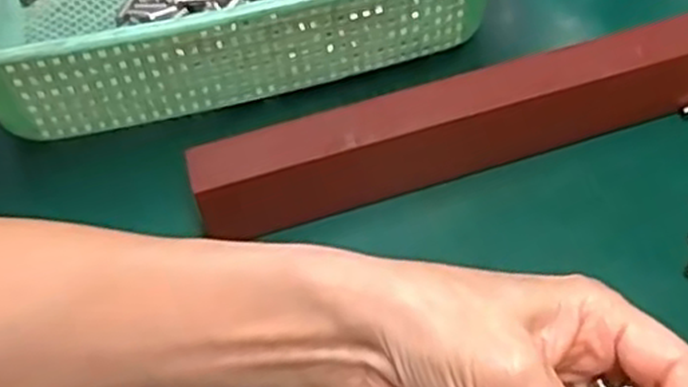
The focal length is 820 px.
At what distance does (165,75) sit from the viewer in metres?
0.378

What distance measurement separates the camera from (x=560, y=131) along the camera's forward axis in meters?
0.369

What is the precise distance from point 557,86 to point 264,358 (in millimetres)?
172

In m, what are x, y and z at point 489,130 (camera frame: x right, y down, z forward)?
(0.064, -0.028, 0.353)

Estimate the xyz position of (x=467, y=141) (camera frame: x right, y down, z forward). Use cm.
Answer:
(5.4, -2.3, 35.4)

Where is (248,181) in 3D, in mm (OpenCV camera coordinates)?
(-38, -5, 339)

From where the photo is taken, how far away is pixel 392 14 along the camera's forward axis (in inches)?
15.17

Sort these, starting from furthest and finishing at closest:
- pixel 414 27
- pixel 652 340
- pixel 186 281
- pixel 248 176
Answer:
1. pixel 414 27
2. pixel 248 176
3. pixel 186 281
4. pixel 652 340

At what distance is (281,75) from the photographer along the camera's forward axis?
1.311ft

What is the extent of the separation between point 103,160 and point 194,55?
0.111m

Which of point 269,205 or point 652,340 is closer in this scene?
point 652,340

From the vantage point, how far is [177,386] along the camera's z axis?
0.956ft

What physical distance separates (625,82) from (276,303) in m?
0.191

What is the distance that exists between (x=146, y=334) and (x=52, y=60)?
0.137 m

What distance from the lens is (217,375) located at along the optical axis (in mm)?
285

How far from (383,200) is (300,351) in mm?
113

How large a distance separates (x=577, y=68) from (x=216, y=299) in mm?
186

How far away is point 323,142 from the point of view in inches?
13.53

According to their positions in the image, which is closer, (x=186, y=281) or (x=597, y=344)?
(x=597, y=344)

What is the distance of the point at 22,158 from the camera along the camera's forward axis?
45.1cm

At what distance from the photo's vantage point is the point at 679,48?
355 mm

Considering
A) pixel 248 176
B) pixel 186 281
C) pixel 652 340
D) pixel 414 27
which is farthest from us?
pixel 414 27

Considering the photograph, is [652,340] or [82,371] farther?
[82,371]
